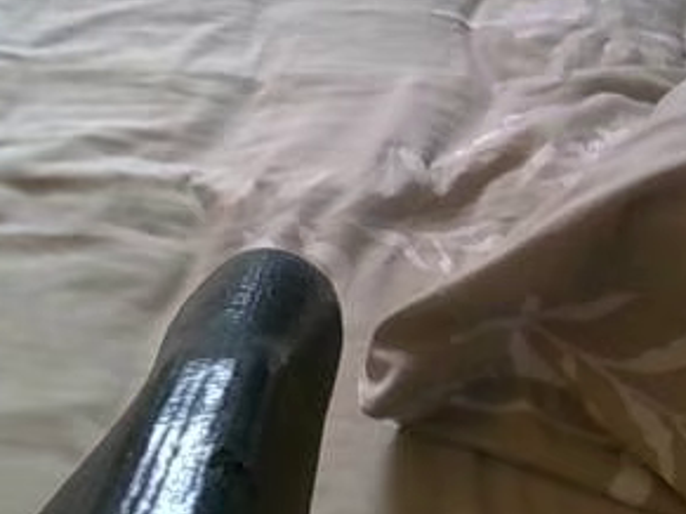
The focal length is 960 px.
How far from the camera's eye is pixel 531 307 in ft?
1.23

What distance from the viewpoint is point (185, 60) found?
0.60 m

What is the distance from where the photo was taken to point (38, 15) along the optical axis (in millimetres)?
651

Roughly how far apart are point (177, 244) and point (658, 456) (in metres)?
0.26

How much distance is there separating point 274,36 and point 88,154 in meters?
0.14

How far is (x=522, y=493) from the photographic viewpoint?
37.1 centimetres

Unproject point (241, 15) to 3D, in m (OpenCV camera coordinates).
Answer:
(-0.064, -0.158, 0.633)

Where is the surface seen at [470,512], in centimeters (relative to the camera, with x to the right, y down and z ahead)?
(5.1, 10.1, 36.9)

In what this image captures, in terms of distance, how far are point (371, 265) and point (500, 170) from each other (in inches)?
3.64

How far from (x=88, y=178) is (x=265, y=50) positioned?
0.14m

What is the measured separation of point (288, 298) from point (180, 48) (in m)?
0.55

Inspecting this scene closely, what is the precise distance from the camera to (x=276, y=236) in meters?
0.48

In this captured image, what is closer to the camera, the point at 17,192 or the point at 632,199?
the point at 632,199

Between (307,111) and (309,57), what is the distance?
2.18 inches

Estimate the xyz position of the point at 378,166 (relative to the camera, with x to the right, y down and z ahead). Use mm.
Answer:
(20, -48, 512)

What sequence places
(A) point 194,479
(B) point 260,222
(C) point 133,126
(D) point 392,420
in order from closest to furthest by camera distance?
(A) point 194,479 < (D) point 392,420 < (B) point 260,222 < (C) point 133,126

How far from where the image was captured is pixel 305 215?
0.49 m

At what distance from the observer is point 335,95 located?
0.56 meters

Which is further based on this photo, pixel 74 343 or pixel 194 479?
pixel 74 343

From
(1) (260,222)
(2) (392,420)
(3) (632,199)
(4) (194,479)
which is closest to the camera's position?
(4) (194,479)

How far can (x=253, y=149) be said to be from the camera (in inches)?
21.08

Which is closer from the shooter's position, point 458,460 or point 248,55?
point 458,460

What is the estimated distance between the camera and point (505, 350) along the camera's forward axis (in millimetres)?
392
